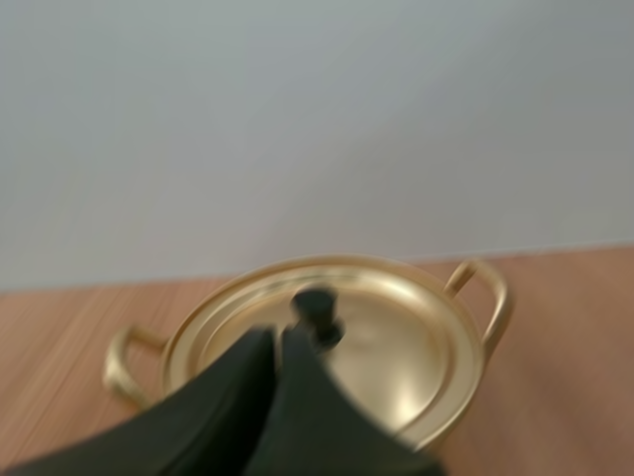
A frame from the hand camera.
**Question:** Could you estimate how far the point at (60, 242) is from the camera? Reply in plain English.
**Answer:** 43 cm or so.

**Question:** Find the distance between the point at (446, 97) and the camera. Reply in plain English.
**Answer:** Estimated at 38 cm.

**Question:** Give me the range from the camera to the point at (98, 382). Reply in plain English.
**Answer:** 33 cm.

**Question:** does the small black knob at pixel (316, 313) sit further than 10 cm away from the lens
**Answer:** yes

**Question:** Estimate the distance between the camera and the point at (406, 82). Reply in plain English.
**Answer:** The point at (406, 82) sits about 37 cm away.

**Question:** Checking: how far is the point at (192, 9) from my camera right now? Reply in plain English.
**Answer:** 34 cm.

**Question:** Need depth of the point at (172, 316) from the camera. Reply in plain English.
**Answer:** Roughly 40 cm.

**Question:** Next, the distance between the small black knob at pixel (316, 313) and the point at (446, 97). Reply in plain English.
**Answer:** About 23 cm.

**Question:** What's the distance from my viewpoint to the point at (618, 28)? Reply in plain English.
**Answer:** 35 cm or so.

